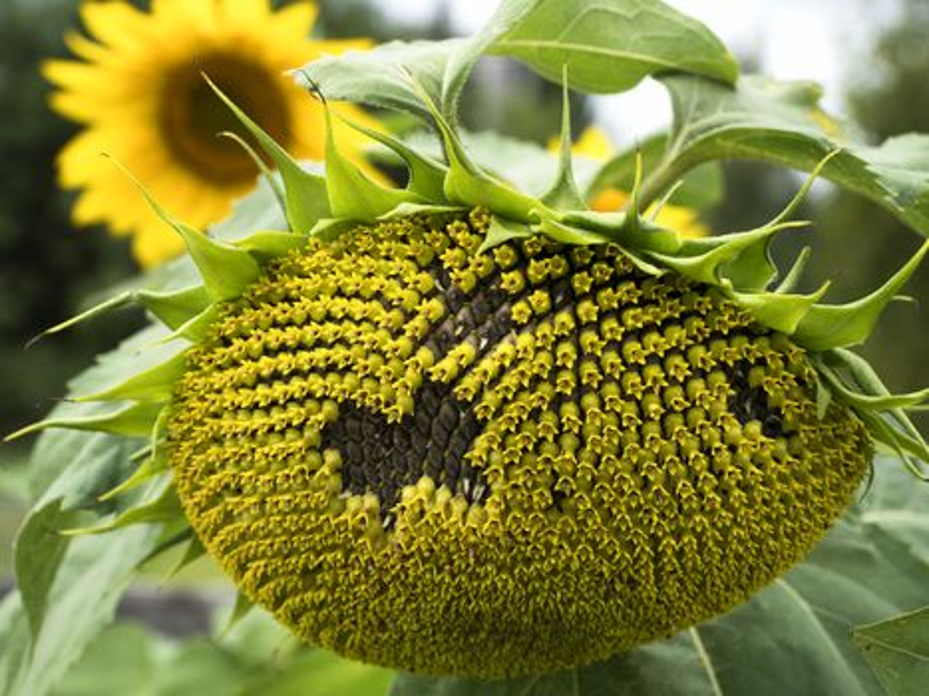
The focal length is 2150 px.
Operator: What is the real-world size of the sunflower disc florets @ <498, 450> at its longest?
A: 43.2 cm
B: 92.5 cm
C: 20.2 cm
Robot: C
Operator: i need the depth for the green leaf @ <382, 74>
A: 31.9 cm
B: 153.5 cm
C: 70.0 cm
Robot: C
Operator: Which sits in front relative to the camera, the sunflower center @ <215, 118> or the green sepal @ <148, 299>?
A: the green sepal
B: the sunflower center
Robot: A
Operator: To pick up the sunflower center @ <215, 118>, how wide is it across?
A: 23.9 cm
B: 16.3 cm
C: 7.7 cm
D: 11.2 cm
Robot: C
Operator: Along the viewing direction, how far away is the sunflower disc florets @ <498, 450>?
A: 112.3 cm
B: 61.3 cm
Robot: B
